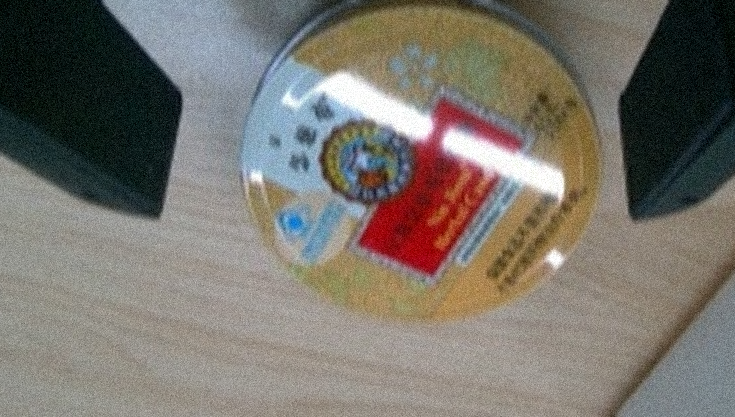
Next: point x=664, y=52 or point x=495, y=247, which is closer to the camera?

point x=664, y=52

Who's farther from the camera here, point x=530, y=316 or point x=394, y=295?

point x=530, y=316

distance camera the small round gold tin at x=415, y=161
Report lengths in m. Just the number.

0.109

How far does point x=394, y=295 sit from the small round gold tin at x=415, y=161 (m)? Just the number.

0.033

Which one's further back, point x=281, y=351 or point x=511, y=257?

point x=281, y=351

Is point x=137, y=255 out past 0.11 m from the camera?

Yes.

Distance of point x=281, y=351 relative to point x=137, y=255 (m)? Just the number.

0.047

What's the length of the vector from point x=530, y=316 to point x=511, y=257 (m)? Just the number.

0.048

